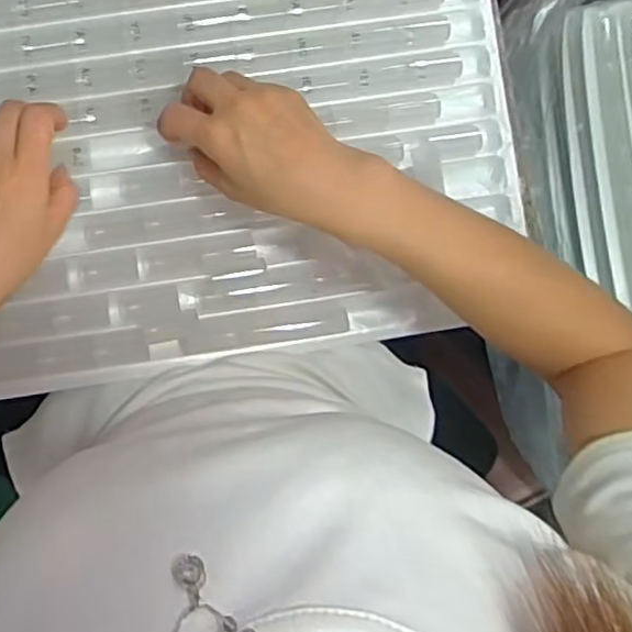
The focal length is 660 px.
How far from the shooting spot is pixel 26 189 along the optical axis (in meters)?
0.331

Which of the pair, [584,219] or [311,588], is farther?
[584,219]

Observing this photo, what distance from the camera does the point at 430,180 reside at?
18.68 inches

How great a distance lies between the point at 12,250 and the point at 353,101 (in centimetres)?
25.1

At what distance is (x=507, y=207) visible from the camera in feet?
1.639

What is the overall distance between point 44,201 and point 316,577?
0.736 ft

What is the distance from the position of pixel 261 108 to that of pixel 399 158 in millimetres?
138

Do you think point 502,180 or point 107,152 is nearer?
point 107,152

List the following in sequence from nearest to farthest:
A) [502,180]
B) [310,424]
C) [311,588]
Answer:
[311,588]
[310,424]
[502,180]

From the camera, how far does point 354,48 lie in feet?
1.444

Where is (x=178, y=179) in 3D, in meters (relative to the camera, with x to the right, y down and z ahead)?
(-0.094, -0.093, 0.441)

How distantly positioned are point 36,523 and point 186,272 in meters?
0.224

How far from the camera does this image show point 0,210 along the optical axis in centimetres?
32.4

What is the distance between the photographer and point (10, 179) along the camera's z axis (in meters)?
0.328

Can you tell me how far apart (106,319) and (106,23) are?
0.669 feet

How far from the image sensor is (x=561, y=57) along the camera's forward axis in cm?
62.2

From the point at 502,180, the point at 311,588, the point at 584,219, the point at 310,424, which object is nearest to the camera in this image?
the point at 311,588

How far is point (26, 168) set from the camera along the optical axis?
1.084 feet

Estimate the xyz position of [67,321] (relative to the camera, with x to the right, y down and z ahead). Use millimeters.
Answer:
(-169, 5, 442)

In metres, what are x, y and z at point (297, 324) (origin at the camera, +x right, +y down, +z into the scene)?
(-0.015, 0.002, 0.484)

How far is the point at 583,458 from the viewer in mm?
332

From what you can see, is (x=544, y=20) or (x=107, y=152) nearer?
(x=107, y=152)

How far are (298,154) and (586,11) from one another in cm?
38.9
